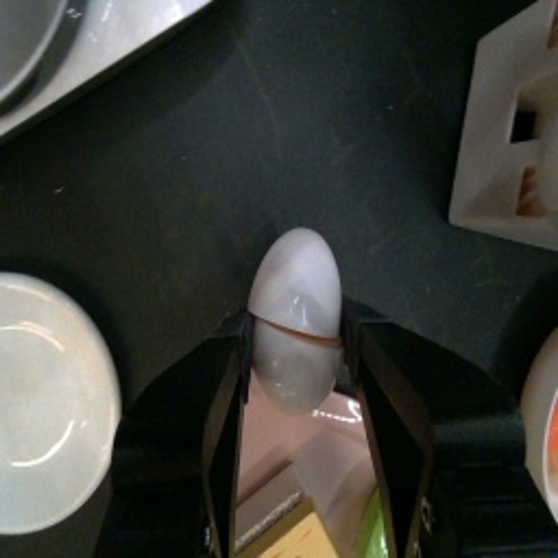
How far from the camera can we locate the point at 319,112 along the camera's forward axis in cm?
18.8

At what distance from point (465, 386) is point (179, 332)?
14.7 cm

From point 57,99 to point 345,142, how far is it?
0.456 ft

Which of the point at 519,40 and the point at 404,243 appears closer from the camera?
the point at 519,40

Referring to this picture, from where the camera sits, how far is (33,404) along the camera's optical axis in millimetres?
176

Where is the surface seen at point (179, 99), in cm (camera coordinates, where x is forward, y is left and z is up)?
(17.8, 5.3, 7.0)

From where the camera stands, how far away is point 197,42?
17.6 cm

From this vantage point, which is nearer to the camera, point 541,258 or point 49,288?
point 49,288

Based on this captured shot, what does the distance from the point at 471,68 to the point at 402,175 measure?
0.062 meters

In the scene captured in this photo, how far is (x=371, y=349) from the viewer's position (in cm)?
10.6

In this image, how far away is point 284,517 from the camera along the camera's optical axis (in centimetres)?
18.8

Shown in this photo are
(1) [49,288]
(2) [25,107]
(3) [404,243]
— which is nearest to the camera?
(2) [25,107]

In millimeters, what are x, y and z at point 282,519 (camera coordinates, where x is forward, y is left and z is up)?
(188, -1, -100)

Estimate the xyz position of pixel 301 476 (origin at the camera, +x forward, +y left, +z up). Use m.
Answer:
(0.203, -0.013, -0.089)

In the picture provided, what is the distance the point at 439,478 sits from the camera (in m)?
0.072

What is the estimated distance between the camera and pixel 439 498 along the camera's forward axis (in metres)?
0.072

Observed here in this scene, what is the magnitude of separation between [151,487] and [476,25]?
23.3cm

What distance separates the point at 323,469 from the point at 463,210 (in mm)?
138

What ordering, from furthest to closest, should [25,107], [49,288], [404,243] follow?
[404,243], [49,288], [25,107]

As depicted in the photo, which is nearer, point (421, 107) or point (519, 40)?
point (519, 40)

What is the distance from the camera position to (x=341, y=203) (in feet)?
0.636

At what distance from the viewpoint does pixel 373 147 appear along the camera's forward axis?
0.634 feet

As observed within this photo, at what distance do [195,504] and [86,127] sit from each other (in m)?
0.160
